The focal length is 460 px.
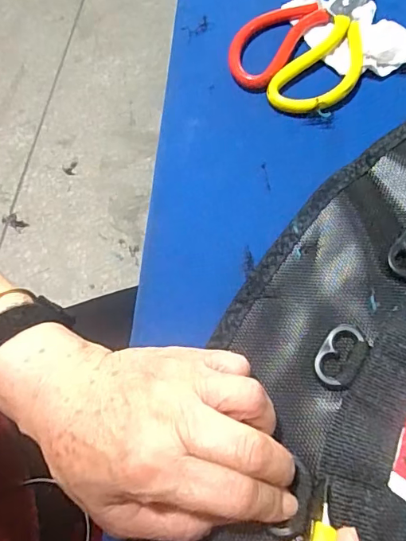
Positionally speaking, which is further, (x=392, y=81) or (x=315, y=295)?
(x=392, y=81)

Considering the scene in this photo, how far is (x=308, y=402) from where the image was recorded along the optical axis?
0.284 meters

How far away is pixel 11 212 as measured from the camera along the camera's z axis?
1200 millimetres

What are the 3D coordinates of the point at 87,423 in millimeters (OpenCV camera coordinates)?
(-59, 78, 252)

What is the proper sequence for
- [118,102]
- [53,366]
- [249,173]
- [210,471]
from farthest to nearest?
1. [118,102]
2. [249,173]
3. [53,366]
4. [210,471]

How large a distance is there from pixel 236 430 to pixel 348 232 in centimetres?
15.6

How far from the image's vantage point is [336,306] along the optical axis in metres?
0.298

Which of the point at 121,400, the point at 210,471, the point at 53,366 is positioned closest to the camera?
the point at 210,471

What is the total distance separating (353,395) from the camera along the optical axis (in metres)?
0.281

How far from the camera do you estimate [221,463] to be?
23.0 cm

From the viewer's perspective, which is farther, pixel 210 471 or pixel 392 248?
pixel 392 248

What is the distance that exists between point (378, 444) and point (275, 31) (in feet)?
1.095

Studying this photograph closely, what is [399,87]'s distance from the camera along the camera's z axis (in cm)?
35.9

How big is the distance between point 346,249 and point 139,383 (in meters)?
0.161

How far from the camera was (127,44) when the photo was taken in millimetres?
1383

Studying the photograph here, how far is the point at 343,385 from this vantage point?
0.926 ft

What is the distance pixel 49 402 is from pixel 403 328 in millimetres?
217

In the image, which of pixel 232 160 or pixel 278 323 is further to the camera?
pixel 232 160

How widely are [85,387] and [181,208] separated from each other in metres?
0.145

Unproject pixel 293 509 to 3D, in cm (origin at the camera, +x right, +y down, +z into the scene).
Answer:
(4.9, 12.7, 25.9)

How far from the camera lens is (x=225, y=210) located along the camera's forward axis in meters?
0.341

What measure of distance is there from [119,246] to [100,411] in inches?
35.89

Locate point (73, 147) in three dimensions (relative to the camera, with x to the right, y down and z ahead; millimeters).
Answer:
(-358, -346, 1259)
